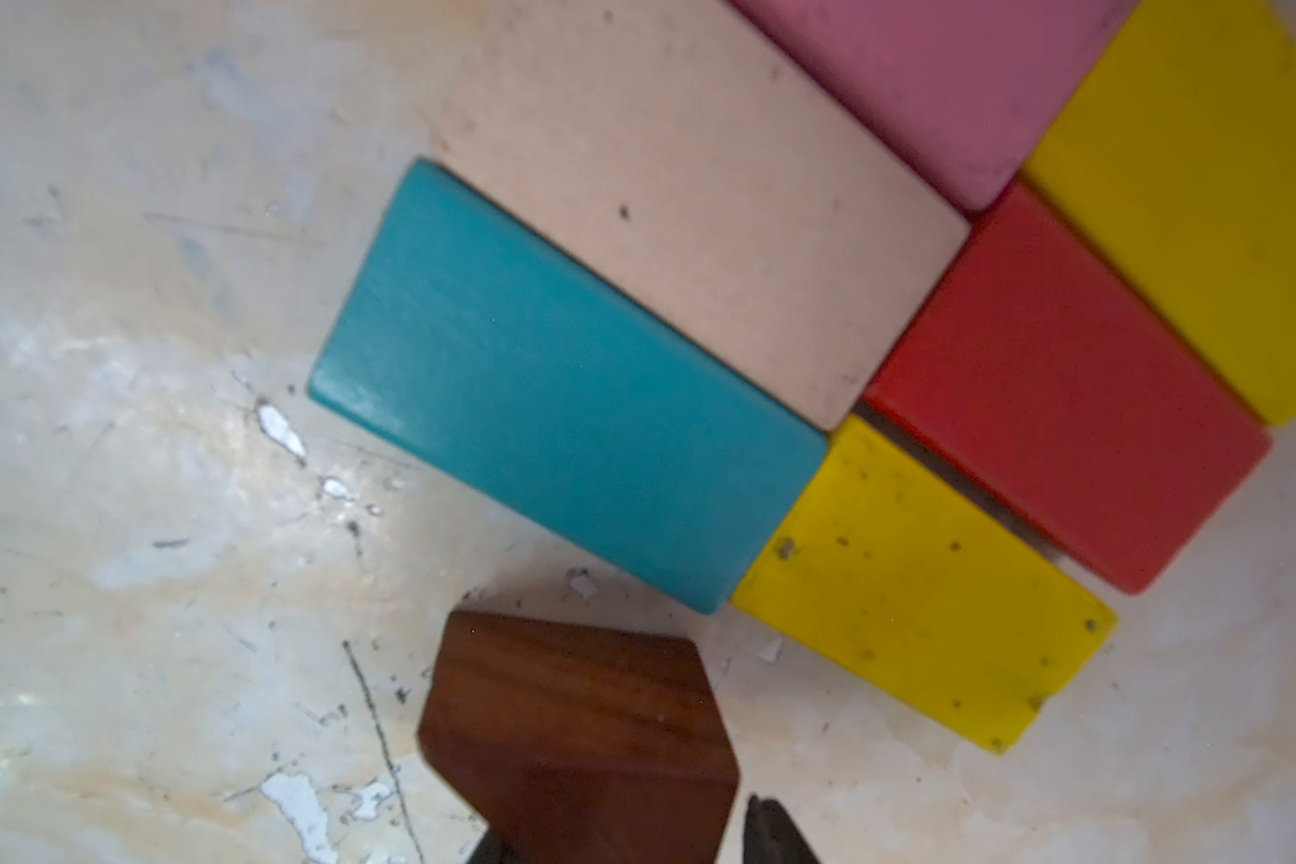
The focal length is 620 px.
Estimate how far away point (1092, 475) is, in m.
0.09
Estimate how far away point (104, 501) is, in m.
0.09
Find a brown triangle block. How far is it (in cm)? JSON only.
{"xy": [574, 730], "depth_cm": 8.5}
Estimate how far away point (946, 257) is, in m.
0.08
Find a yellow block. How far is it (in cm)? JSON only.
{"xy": [889, 577], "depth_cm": 9.4}
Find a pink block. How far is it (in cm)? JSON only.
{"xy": [950, 44], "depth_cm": 7.1}
